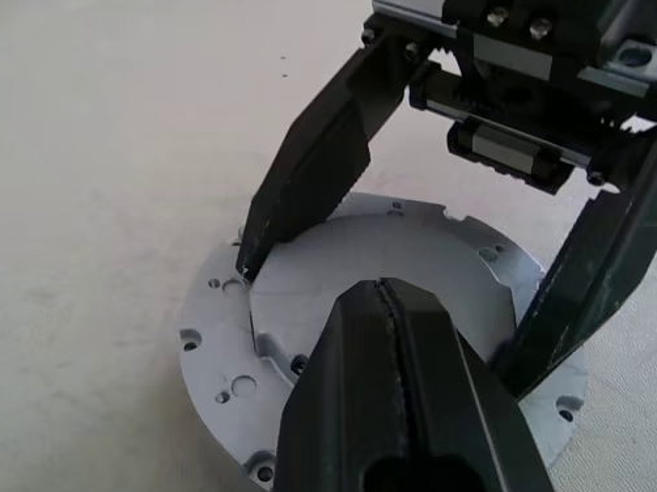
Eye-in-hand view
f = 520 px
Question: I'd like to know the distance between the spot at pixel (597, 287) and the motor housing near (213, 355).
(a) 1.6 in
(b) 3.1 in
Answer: b

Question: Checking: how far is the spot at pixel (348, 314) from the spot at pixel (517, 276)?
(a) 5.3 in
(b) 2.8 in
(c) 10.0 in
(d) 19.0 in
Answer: b

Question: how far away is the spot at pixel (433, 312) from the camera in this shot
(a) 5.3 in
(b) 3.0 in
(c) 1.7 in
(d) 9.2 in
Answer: b

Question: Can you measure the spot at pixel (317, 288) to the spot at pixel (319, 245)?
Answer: 0.6 in

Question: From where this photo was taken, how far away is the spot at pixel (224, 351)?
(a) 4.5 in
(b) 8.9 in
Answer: a

